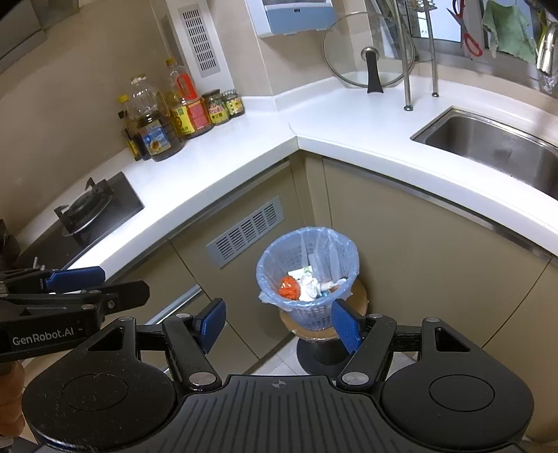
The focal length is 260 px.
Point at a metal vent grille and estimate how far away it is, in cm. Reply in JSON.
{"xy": [253, 227], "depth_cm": 65.4}
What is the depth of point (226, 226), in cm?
59.8
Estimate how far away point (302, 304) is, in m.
0.540
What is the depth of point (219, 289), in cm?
66.5
